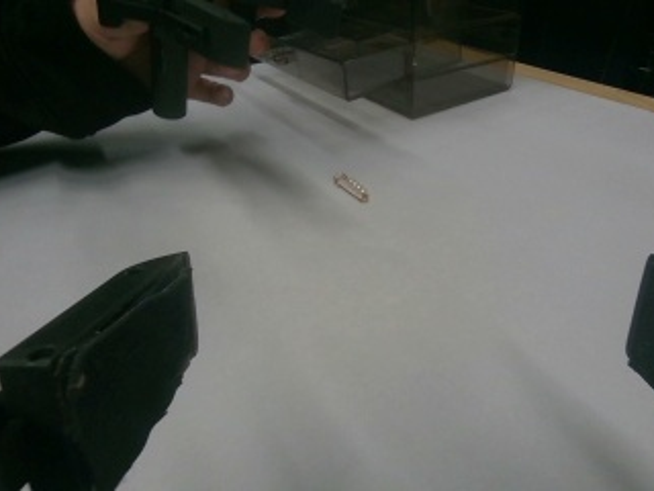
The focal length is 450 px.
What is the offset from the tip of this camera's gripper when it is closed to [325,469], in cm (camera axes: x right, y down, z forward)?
(-1.9, 7.2, 4.4)

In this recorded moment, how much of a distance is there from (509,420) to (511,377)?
0.02 metres

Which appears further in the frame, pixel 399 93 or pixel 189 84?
pixel 399 93

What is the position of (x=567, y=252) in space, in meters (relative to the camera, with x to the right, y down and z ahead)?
(0.132, 0.004, 0.233)

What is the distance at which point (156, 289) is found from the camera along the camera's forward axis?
0.251ft

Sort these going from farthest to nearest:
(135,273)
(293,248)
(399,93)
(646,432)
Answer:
(399,93)
(293,248)
(646,432)
(135,273)

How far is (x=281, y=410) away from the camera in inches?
6.92

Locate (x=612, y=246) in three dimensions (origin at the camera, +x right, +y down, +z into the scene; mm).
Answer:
(159, 1, 233)

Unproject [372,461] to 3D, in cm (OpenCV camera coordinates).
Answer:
(1.7, 7.6, 15.5)

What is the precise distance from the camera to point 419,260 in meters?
0.24

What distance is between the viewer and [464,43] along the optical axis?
379 millimetres

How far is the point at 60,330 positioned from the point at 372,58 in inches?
13.30

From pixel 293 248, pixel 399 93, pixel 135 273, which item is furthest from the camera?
pixel 399 93

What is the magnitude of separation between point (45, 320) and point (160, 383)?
0.19 m

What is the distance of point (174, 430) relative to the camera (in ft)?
0.57

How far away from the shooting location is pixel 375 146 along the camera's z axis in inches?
14.10

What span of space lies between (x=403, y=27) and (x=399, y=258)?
0.729 ft

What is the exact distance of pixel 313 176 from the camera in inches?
12.79

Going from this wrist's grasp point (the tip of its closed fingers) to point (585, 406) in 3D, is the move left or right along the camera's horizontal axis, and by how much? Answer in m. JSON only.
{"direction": "right", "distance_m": 0.080}

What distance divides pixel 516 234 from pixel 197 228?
0.19m

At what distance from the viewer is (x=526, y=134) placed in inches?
13.98

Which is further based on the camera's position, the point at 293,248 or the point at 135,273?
the point at 293,248

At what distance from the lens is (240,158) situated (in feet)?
1.18

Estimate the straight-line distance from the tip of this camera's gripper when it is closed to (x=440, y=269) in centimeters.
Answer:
12.8

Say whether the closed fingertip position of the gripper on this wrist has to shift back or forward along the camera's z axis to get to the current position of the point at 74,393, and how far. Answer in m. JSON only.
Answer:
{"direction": "back", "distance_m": 0.052}

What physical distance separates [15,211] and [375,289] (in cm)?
26.2

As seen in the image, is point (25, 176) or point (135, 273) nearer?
point (135, 273)
